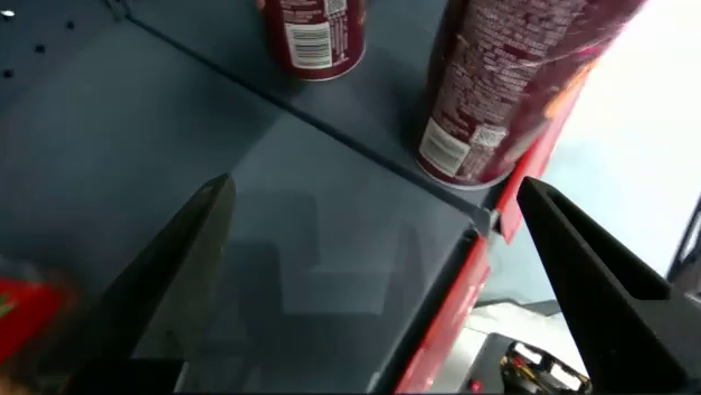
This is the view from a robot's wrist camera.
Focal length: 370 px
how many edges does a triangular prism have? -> A triangular prism has 9 edges.
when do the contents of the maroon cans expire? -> Can't tell, no expiry date is readable in the photo.
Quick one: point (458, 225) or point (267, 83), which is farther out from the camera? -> point (267, 83)
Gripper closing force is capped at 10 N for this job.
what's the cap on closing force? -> 10 N
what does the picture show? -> A wrist camera view of two dark gripper fingers over a dark grey surface with red edging, with two maroon cans standing near the top.
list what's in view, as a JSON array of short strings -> ["two maroon cans with barcodes", "dark grey surface with a seam", "red edging", "two dark gripper fingers", "blurry red object at the left edge"]
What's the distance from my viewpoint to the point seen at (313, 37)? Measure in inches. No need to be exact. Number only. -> 9
